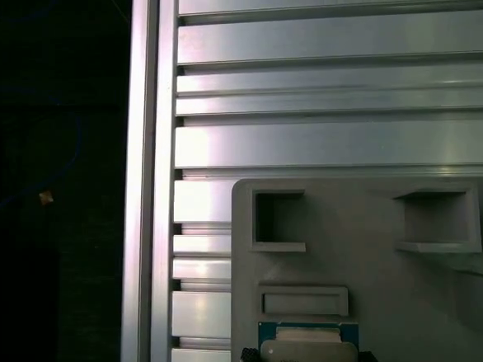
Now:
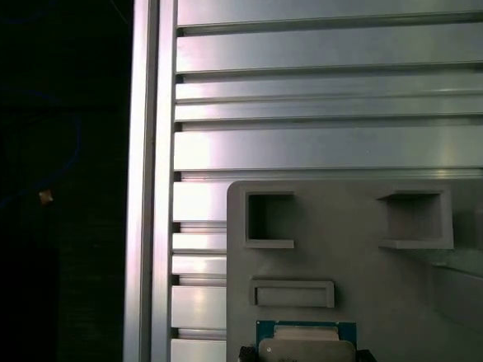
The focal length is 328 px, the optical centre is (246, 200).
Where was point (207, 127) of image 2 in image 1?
[210, 122]
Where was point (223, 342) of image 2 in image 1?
[228, 352]
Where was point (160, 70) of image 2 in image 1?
[160, 62]
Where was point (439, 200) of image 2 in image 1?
[465, 199]
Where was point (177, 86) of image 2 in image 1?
[178, 78]
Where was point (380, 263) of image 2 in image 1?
[396, 267]
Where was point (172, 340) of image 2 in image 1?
[173, 350]
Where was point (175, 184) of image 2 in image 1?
[176, 182]
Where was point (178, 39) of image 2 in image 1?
[179, 28]
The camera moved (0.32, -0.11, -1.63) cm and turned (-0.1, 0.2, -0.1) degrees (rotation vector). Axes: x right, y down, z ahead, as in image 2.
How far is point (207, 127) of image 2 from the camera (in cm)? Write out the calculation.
In image 1: (210, 122)
Lens distortion: small
With the camera's turn undone = (210, 122) rotated by (0.1, -0.2, 0.1) degrees = (209, 121)
Disparity in y = 121 - 127 = -6 px, too small to triangulate
Estimated depth ≈ 26.5 cm
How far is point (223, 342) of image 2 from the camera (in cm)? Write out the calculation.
In image 1: (228, 352)
Lens distortion: small
With the camera's turn undone = (228, 352) rotated by (0.1, -0.2, 0.1) degrees = (227, 351)
Disparity in y = 351 - 342 = 9 px, too small to triangulate
Estimated depth ≈ 24.7 cm
